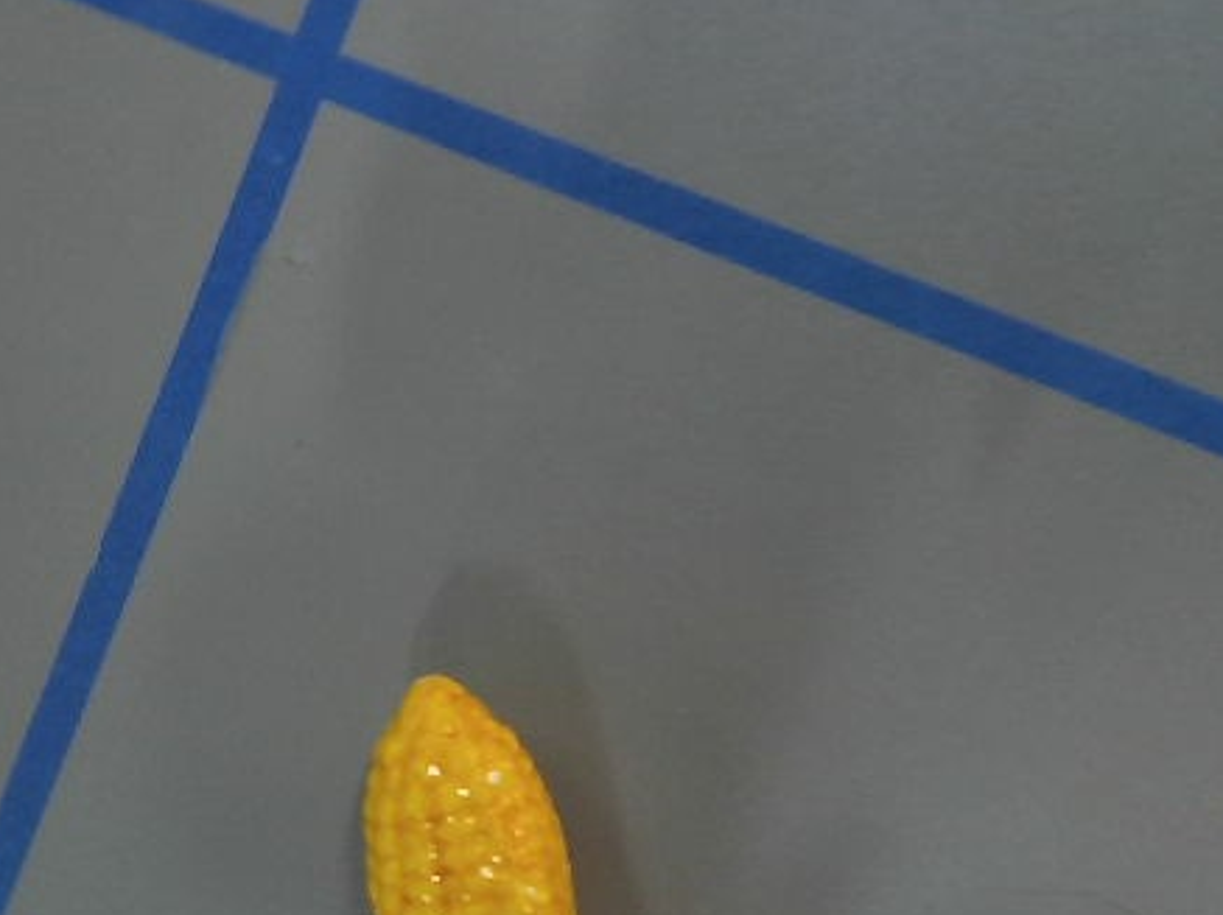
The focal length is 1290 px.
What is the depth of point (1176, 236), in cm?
25.5
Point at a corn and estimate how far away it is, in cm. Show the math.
Position in the image: (471, 891)
Edge pixels: (374, 898), (566, 860)
Size in the image = √((566 - 374)² + (898 - 860)²) = 196 px
Real size ≈ 3.7 cm
Depth = focal length × real size / size in the image = 1290 × 3.7 / 196 = 24.4 cm
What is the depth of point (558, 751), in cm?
27.6
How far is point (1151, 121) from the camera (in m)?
0.254
